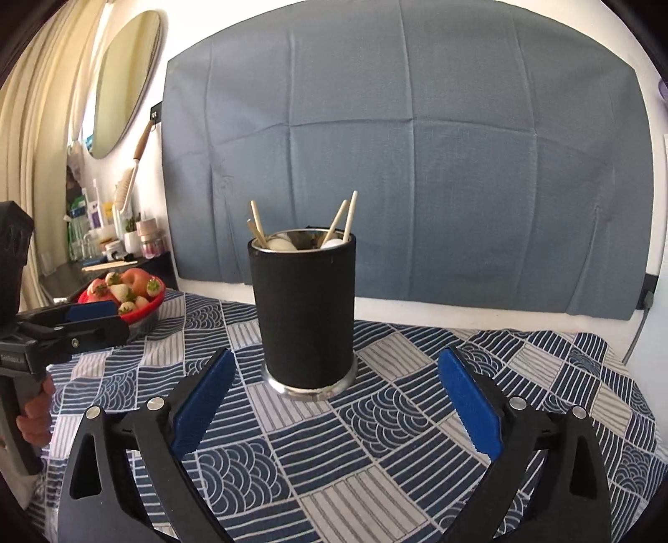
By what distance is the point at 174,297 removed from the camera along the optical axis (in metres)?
0.470

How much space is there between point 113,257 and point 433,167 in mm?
787

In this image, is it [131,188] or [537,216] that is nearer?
[537,216]

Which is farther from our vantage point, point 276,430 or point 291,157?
point 291,157

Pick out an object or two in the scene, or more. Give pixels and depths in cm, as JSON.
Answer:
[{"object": "grey-blue cloth", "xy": [418, 167], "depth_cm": 35.0}, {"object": "black cylindrical utensil holder", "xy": [307, 310], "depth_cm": 22.2}]

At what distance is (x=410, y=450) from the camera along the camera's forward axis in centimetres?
18.5

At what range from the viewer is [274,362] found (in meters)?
0.257

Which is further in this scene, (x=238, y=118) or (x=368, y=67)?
(x=238, y=118)

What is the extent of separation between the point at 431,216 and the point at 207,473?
43.1 centimetres

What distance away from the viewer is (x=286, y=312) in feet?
0.735

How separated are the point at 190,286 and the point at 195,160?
0.316m

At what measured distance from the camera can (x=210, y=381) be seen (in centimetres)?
8.4

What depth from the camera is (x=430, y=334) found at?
356 millimetres

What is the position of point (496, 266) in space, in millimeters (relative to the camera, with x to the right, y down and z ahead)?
(270, -19, 364)

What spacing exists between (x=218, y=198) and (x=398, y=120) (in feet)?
1.228

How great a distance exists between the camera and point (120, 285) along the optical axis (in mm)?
307

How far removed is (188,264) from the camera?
57.3 centimetres

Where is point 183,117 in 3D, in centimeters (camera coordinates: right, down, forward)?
(-34.2, -36.9, 43.1)
